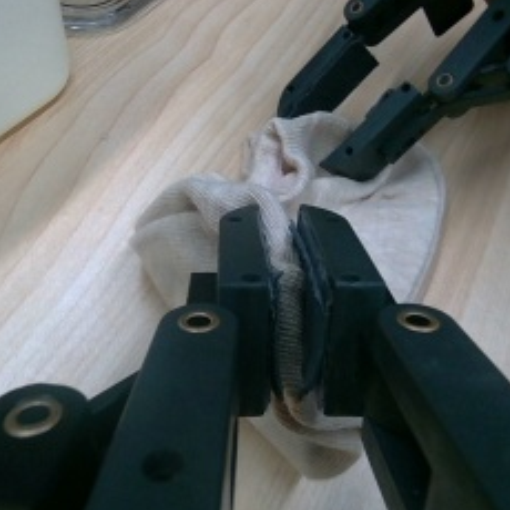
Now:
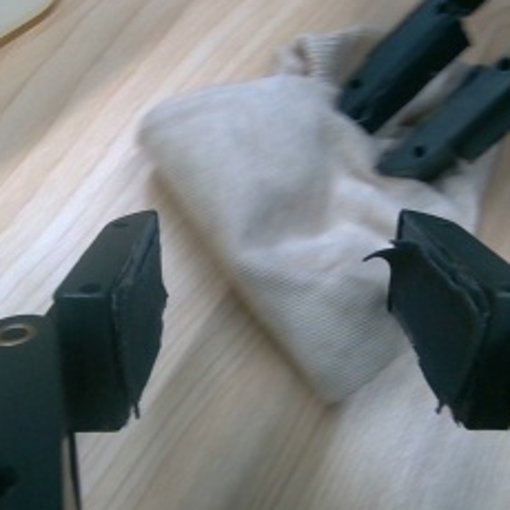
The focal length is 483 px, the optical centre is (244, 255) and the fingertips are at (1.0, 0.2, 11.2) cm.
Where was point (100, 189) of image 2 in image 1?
[112, 252]
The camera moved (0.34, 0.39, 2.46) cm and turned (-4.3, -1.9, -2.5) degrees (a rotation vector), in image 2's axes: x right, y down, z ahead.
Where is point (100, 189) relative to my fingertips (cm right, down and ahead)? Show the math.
In image 1: (112, 252)
Lens distortion: small
Corrected for the turn = (112, 252) rotated by (4.3, 1.9, 2.5) degrees = (130, 210)
Parallax in x = 130 - 100 = 30 px
Pixels from centre = 130 - 244 = -114 px
Depth = (focal length * move right - pixels from centre * move ahead) / parallax = (483 * 0.34 - (-114) * 2.46) / 30 = (164.22 - (-280.44)) / 30 = 444.66 / 30 = 14.8 cm
Right of the camera = (x - centre x) * depth / focal length = (100 - 244) * 14.8 / 483 = -4.4 cm
Down from the camera = (y - centre y) * depth / focal length = (189 - 255) * 14.8 / 483 = -2.0 cm
Offset = (right, down, depth) - fingertips = (-4.4, -2.0, 14.8) - (1.0, 0.2, 11.2) = (-5.4, -2.2, 3.6) cm
Between the fingers? no
